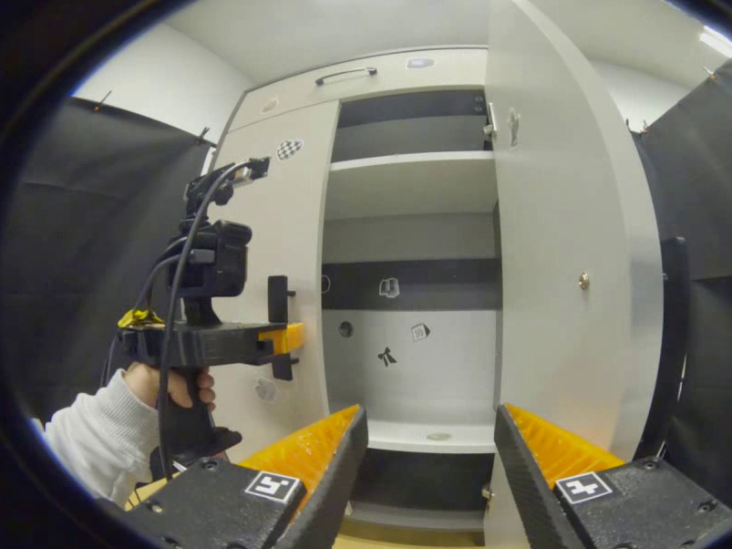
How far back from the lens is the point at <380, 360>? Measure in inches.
Looks like 25.8 inches.
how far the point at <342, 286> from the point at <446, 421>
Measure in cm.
About 41.8 centimetres.
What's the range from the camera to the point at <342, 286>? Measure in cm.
It's 70.7 centimetres away.
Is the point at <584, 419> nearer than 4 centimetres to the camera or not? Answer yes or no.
No
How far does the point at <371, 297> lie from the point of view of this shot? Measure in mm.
Looks like 676 millimetres.
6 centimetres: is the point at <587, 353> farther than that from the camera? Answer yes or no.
Yes
